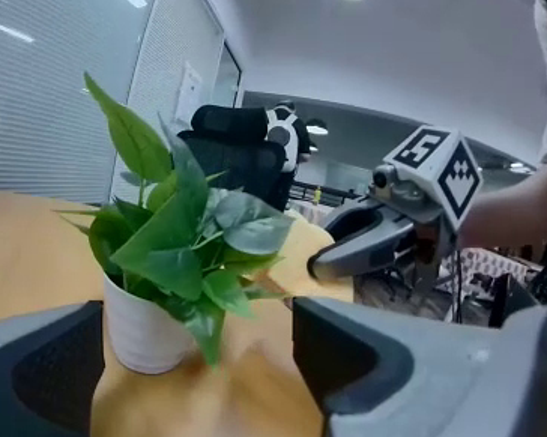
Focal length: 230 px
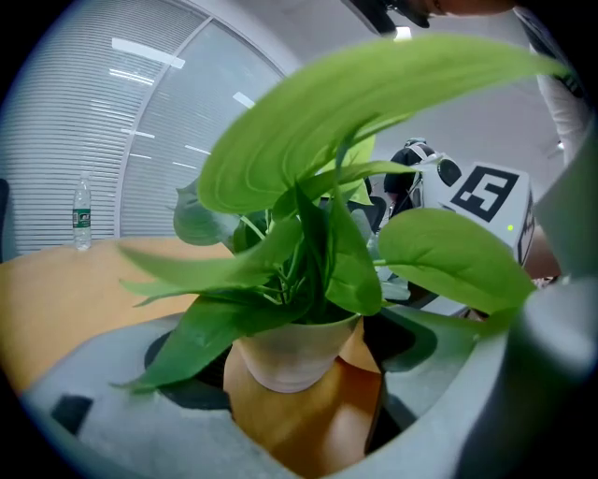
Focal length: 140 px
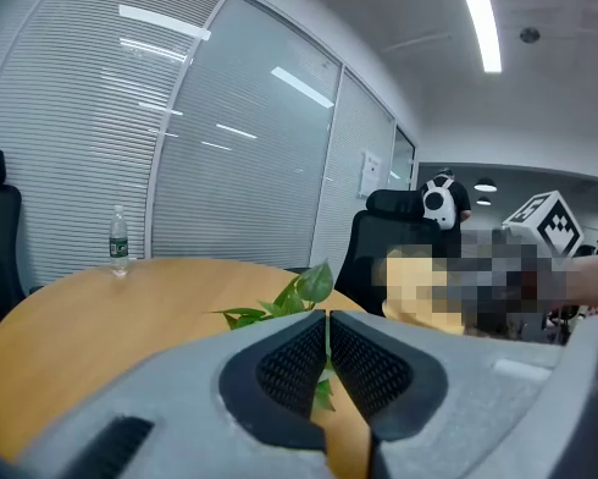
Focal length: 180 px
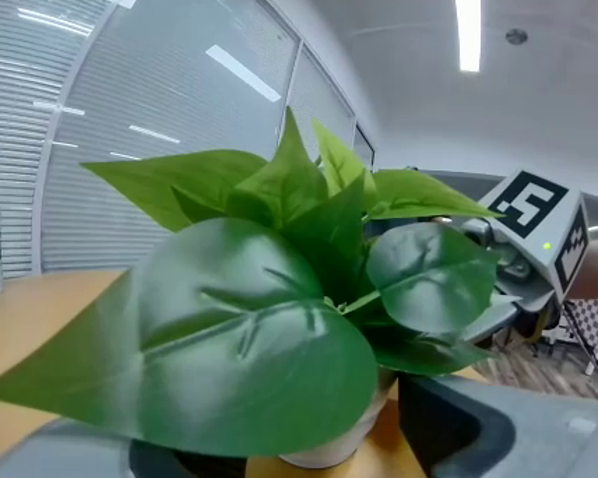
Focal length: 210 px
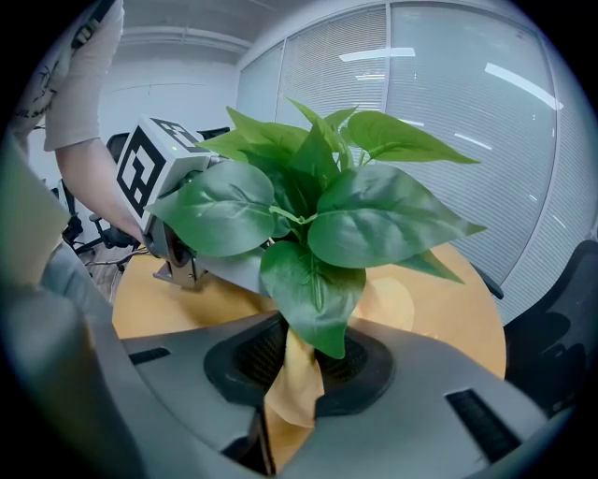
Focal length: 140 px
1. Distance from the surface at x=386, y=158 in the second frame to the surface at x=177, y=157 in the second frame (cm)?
349.6 cm
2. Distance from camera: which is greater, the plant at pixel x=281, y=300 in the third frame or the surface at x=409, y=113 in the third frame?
the surface at x=409, y=113 in the third frame
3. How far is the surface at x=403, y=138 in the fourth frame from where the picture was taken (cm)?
299.8 cm
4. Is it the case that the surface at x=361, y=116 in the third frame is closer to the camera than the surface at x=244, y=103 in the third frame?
no
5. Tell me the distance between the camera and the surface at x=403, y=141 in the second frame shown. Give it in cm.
233.6 cm
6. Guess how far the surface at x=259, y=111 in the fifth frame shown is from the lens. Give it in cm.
135.0 cm
